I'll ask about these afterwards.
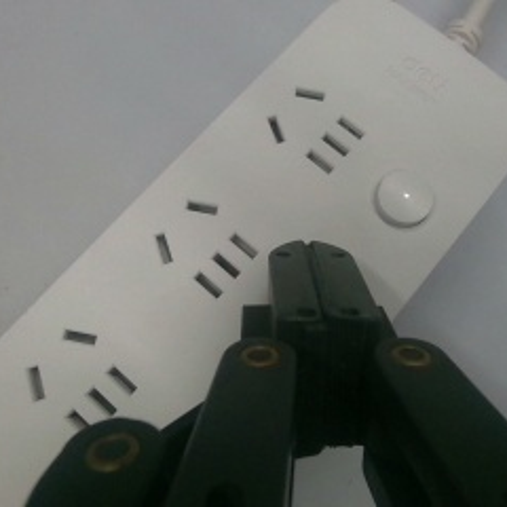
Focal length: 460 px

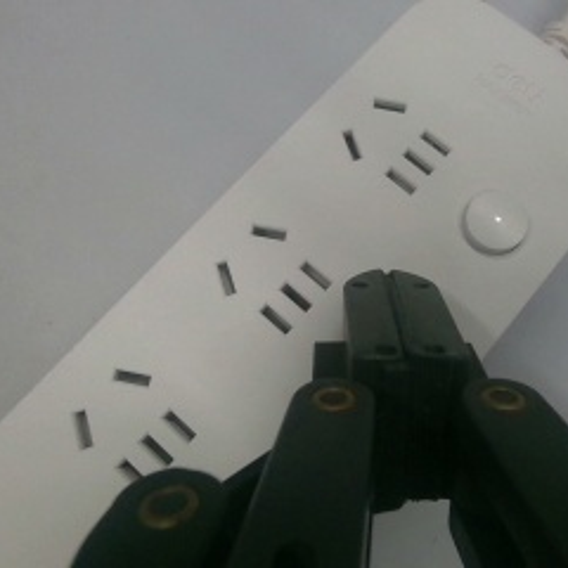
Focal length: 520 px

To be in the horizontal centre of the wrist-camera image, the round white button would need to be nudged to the left.
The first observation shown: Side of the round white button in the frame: right.
